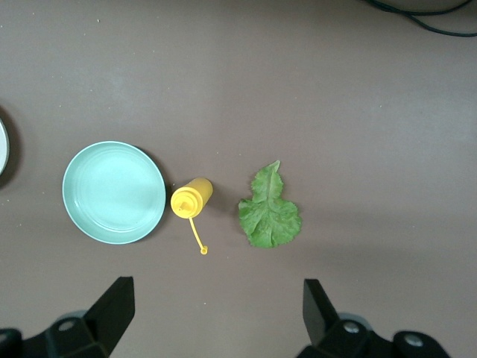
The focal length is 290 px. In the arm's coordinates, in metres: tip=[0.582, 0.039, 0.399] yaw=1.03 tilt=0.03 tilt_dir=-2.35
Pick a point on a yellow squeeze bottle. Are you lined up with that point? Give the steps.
Yellow squeeze bottle: pixel (189, 199)
Where the gripper would land: (239, 188)
Error right in the image ≈ -0.067 m
Error up in the image ≈ 0.006 m (measured parallel to the ground, though from here the point appears below the landing spot)
Image right, in the arm's axes = (cos(yaw), sin(yaw)) = (cos(1.03), sin(1.03)) = (0.515, 0.857)
Image up, in the arm's axes = (-sin(yaw), cos(yaw)) = (-0.857, 0.515)
Move = error right · image right + error up · image up = -0.067 · (0.515, 0.857) + 0.006 · (-0.857, 0.515) = (-0.040, -0.054) m
Goal = tip + move = (0.582, 0.039) + (-0.040, -0.054) = (0.542, -0.015) m
Distance to move = √((-0.040)² + (-0.054)²) = 0.067 m
Lined up (within 0.02 m)? 0.067 ≥ 0.02, so no
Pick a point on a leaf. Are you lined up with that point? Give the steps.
Leaf: pixel (270, 220)
Where the gripper would land: (239, 188)
Error right in the image ≈ 0.060 m
Error up in the image ≈ -0.062 m
Image right, in the arm's axes = (cos(yaw), sin(yaw)) = (cos(1.03), sin(1.03)) = (0.515, 0.857)
Image up, in the arm's axes = (-sin(yaw), cos(yaw)) = (-0.857, 0.515)
Move = error right · image right + error up · image up = 0.060 · (0.515, 0.857) + (-0.062) · (-0.857, 0.515) = (0.084, 0.019) m
Goal = tip + move = (0.582, 0.039) + (0.084, 0.019) = (0.666, 0.058) m
Distance to move = √(0.084² + 0.019²) = 0.086 m
Lined up (within 0.02 m)? 0.086 ≥ 0.02, so no
